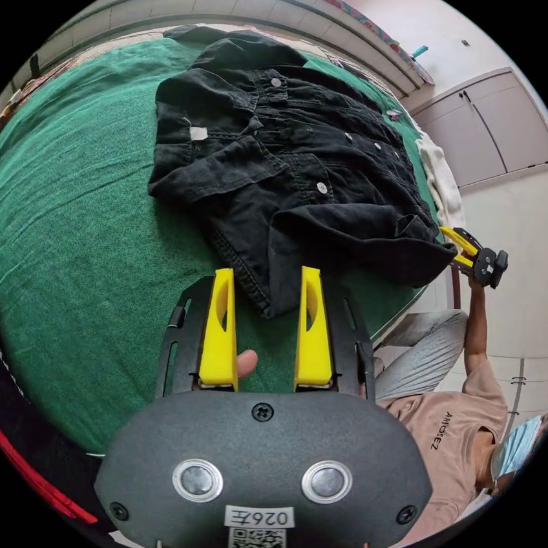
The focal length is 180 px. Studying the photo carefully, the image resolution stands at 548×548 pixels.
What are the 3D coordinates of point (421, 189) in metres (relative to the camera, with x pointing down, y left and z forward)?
(-0.254, -0.444, 0.406)

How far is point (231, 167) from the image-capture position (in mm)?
167

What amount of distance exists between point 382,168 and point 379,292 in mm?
235

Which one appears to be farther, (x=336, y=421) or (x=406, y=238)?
(x=406, y=238)

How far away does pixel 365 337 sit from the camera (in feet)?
0.257

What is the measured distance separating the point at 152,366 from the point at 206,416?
5.30 inches

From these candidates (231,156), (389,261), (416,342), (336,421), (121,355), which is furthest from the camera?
(416,342)

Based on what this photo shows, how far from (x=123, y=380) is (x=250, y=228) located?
7.77 inches

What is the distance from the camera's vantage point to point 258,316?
17.8 centimetres

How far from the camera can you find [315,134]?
22.7 cm

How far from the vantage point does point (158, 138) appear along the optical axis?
0.136 m

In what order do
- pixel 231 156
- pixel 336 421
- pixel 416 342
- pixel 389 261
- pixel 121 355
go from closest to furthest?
pixel 336 421 < pixel 121 355 < pixel 231 156 < pixel 389 261 < pixel 416 342

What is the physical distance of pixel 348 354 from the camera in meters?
0.071

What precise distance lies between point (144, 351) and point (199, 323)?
10.7 cm

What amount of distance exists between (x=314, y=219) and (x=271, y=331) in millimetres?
121

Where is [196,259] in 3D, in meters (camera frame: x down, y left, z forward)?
(-0.013, 0.071, 0.157)

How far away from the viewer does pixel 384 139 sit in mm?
307

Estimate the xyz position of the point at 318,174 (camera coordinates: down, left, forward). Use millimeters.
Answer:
(-133, -61, 218)

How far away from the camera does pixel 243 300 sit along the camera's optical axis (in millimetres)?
173

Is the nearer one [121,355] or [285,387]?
[121,355]

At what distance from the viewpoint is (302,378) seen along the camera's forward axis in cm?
6.4

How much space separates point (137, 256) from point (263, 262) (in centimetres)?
11.8
